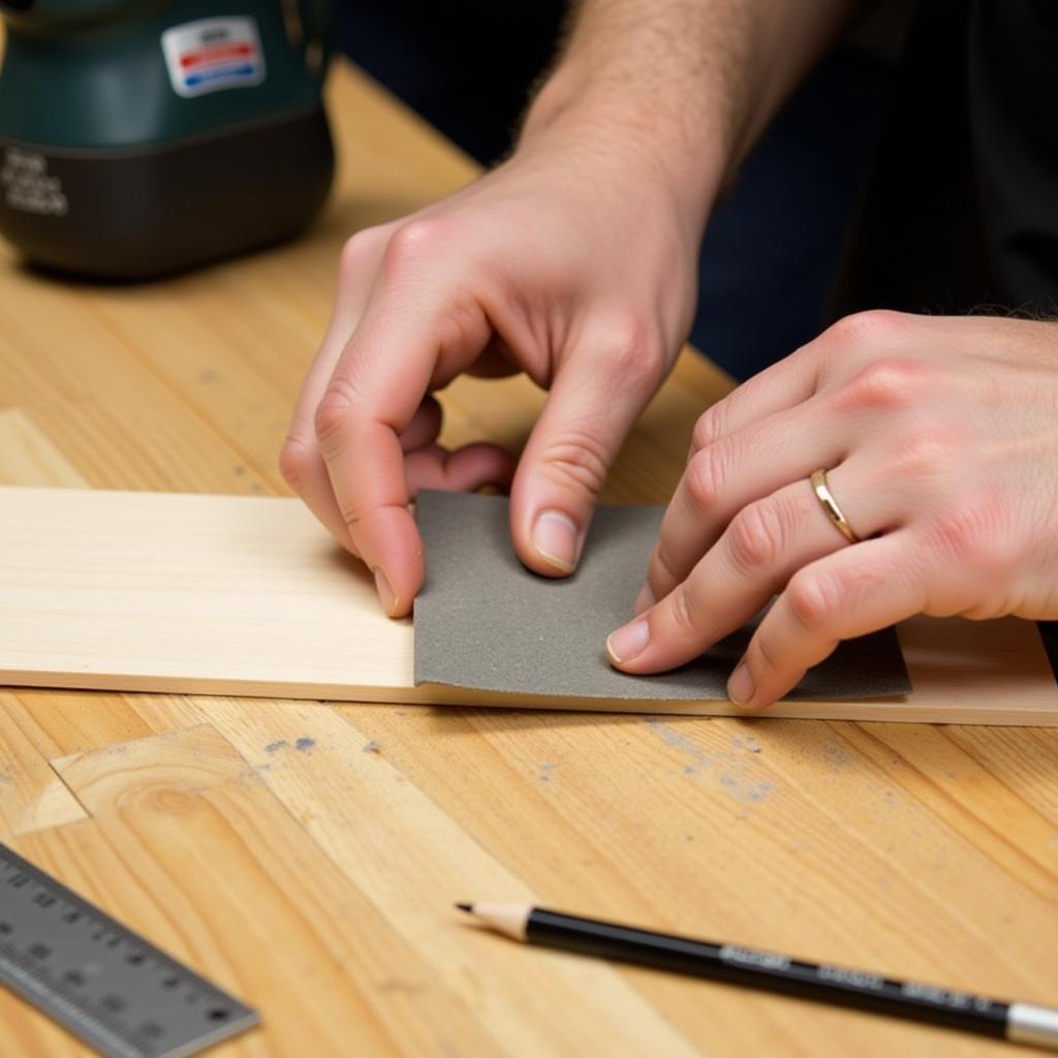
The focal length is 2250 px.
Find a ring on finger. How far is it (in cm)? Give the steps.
Location: (832, 505)
Endpoints: (811, 472), (853, 542)
Size in pixels = √((853 − 811)² + (542 − 472)²) = 82 px
Real size ≈ 1.9 cm
Depth = focal length × real size / size in pixels = 2250 × 1.9 / 82 = 52.1 cm
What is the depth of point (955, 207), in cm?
71.9
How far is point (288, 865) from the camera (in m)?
0.489
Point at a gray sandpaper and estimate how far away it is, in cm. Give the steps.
Location: (580, 615)
Endpoints: (428, 585), (910, 687)
Size in pixels = √((910 − 428)² + (687 − 585)²) = 493 px
Real size ≈ 12.1 cm
Depth = focal length × real size / size in pixels = 2250 × 12.1 / 493 = 55.2 cm
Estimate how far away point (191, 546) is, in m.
0.589
